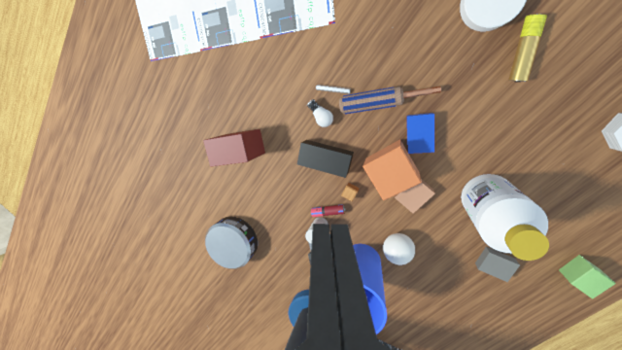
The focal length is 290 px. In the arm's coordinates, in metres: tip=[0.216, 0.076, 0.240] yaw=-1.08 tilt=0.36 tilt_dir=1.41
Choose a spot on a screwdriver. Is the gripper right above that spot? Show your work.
Screwdriver: at (380, 98)
Spot straight below the gripper: (377, 132)
Gap right in the picture ~ 0.001 m
Gap up in the picture ~ 0.046 m
Picture right, in the arm's axes = (cos(yaw), sin(yaw)) = (cos(-1.08), sin(-1.08)) = (0.471, -0.882)
Picture up, in the arm's axes = (-sin(yaw), cos(yaw)) = (0.882, 0.471)
Move = gap right * picture right + gap up * picture up = 0.001 * (0.471, -0.882) + 0.046 * (0.882, 0.471) = (0.041, 0.021) m
New position = tip + move = (0.216, 0.076) + (0.041, 0.021) = (0.257, 0.097) m
Distance to move = sqrt(0.041**2 + 0.021**2) = 0.046 m
Lined up (within 0.02 m)? 0.046 >= 0.02, so no
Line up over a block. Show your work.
Block: at (392, 170)
Spot straight below the gripper: (377, 132)
Gap right in the picture ~ 0.025 m
Gap up in the picture ~ -0.036 m
Picture right, in the arm's axes = (cos(yaw), sin(yaw)) = (cos(-1.08), sin(-1.08)) = (0.471, -0.882)
Picture up, in the arm's axes = (-sin(yaw), cos(yaw)) = (0.882, 0.471)
Move = gap right * picture right + gap up * picture up = 0.025 * (0.471, -0.882) + (-0.036) * (0.882, 0.471) = (-0.020, -0.039) m
New position = tip + move = (0.216, 0.076) + (-0.020, -0.039) = (0.196, 0.037) m
Distance to move = sqrt((-0.020)**2 + (-0.039)**2) = 0.044 m
Lined up already (within 0.02 m)? 0.044 >= 0.02, so no
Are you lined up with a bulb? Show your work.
Bulb: at (321, 114)
Spot straight below the gripper: (377, 132)
Gap right in the picture ~ -0.074 m
Gap up in the picture ~ 0.023 m
Picture right, in the arm's axes = (cos(yaw), sin(yaw)) = (cos(-1.08), sin(-1.08)) = (0.471, -0.882)
Picture up, in the arm's axes = (-sin(yaw), cos(yaw)) = (0.882, 0.471)
Move = gap right * picture right + gap up * picture up = -0.074 * (0.471, -0.882) + 0.023 * (0.882, 0.471) = (-0.015, 0.076) m
New position = tip + move = (0.216, 0.076) + (-0.015, 0.076) = (0.201, 0.152) m
Distance to move = sqrt((-0.015)**2 + 0.076**2) = 0.077 m
Lined up (within 0.02 m)? 0.077 >= 0.02, so no
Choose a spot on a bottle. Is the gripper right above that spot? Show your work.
Bottle: at (506, 217)
Spot straight below the gripper: (377, 132)
Gap right in the picture ~ 0.134 m
Gap up in the picture ~ -0.057 m
Picture right, in the arm's axes = (cos(yaw), sin(yaw)) = (cos(-1.08), sin(-1.08)) = (0.471, -0.882)
Picture up, in the arm's axes = (-sin(yaw), cos(yaw)) = (0.882, 0.471)
Move = gap right * picture right + gap up * picture up = 0.134 * (0.471, -0.882) + (-0.057) * (0.882, 0.471) = (0.013, -0.145) m
New position = tip + move = (0.216, 0.076) + (0.013, -0.145) = (0.229, -0.069) m
Distance to move = sqrt(0.013**2 + (-0.145)**2) = 0.146 m
Lined up (within 0.02 m)? 0.146 >= 0.02, so no
